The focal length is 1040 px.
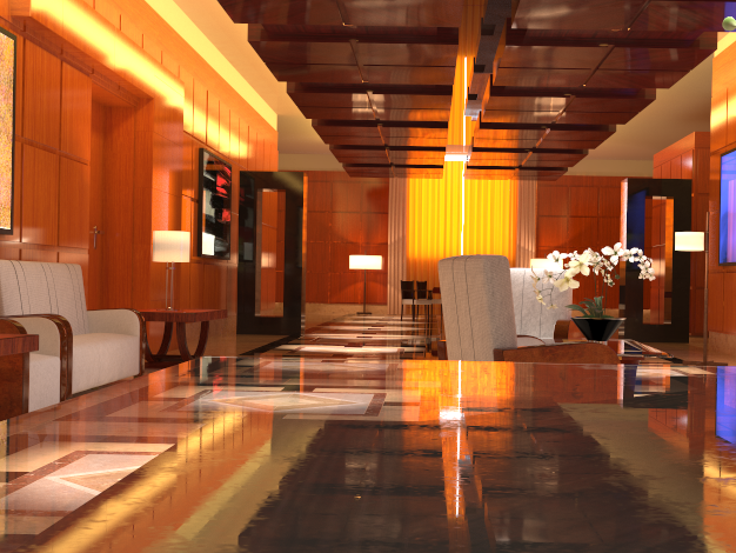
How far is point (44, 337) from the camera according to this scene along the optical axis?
6.37 metres

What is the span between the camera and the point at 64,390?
253 inches

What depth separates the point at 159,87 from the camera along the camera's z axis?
449 inches

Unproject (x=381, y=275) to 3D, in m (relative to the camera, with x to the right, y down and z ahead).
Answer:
(0.37, -0.01, 27.48)

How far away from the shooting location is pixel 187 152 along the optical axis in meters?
13.4

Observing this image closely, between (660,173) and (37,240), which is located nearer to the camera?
(37,240)

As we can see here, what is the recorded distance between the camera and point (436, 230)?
27304mm

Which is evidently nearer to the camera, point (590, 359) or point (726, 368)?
point (726, 368)

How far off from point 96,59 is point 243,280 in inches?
276

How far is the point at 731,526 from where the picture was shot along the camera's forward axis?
398 millimetres

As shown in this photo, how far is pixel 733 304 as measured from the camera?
1280 cm

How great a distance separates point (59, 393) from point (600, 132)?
11822 millimetres

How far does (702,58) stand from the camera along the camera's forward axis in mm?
10908

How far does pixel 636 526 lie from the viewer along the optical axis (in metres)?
0.40

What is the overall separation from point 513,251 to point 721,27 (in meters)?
17.7

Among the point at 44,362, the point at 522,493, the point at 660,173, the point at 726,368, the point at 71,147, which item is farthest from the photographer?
the point at 660,173

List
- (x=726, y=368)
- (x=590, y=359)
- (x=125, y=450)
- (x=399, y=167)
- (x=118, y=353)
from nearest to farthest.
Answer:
1. (x=125, y=450)
2. (x=726, y=368)
3. (x=590, y=359)
4. (x=118, y=353)
5. (x=399, y=167)

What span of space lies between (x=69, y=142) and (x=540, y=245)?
19.5 metres

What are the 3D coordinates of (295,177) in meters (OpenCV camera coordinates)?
(-1.10, -1.51, 15.99)

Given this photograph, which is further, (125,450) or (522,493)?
(125,450)

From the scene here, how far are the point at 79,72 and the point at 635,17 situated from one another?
197 inches

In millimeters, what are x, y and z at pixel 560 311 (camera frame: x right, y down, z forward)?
(1425, 257, 7653)

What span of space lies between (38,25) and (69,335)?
2642mm
